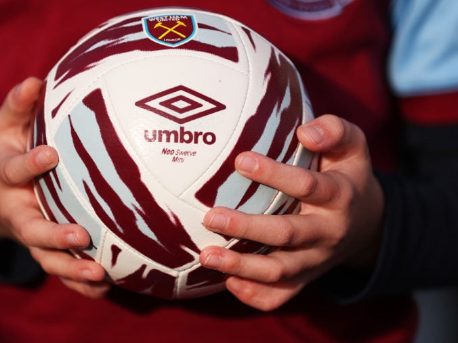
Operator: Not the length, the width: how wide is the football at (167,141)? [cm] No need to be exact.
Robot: Roughly 15 centimeters.
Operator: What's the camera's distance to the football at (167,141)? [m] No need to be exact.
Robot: Roughly 0.57 meters.
